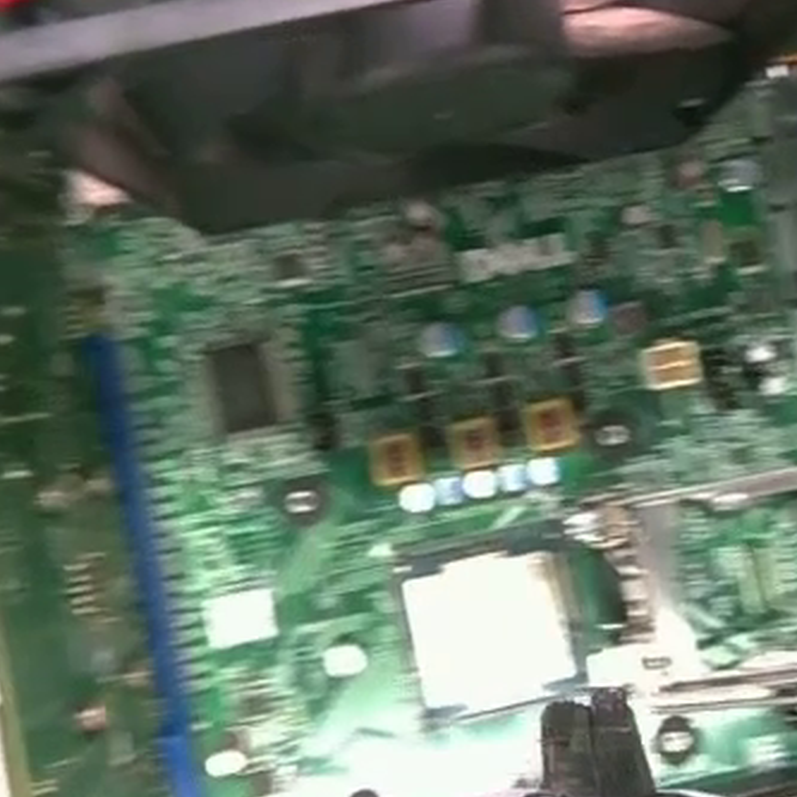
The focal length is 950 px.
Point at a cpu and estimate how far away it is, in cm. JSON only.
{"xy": [491, 628], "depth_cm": 22.2}
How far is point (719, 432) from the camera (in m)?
0.231
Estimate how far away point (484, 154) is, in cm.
17.4
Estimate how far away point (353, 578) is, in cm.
22.4
